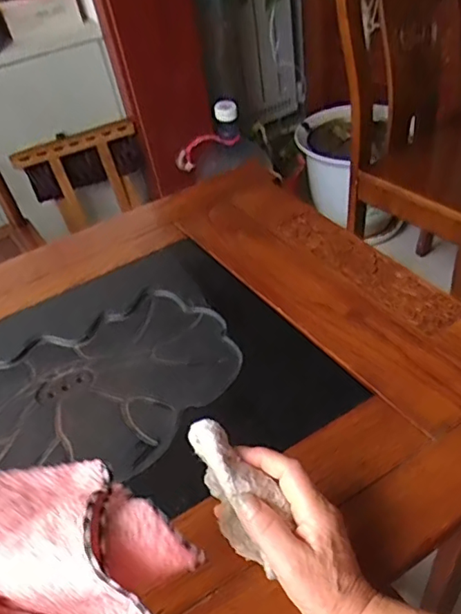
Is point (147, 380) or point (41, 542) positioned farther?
point (147, 380)

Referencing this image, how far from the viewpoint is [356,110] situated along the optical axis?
1.410 metres

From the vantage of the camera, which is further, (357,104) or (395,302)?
(357,104)

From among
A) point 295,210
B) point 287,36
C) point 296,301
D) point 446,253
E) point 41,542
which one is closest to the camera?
point 41,542

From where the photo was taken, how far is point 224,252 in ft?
2.406

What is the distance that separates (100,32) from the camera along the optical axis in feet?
5.488

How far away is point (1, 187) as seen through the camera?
4.548 feet

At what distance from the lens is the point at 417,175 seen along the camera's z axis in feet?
4.971

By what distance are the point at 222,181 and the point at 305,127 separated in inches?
51.69

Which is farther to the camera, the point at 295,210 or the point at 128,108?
the point at 128,108

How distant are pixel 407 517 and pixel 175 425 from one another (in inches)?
9.24

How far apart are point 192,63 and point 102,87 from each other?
25.3 cm

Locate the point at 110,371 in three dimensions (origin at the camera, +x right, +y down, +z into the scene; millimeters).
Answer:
(-125, 77, 598)

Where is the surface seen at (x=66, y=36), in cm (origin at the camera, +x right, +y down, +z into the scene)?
(-38.2, -61.4, 166.6)

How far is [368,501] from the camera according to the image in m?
0.405

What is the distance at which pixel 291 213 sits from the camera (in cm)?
79.7

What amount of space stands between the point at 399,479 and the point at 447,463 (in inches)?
1.87

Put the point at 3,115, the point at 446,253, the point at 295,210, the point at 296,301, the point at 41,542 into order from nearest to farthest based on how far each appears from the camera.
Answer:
the point at 41,542 < the point at 296,301 < the point at 295,210 < the point at 3,115 < the point at 446,253

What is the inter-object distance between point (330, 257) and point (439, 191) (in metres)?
0.968

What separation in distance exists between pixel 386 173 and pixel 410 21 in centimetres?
30.8

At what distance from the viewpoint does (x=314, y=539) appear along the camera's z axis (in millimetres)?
312

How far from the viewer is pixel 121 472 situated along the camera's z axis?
47.9cm

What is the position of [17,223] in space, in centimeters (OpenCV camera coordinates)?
(-47.4, -15.4, 142.0)
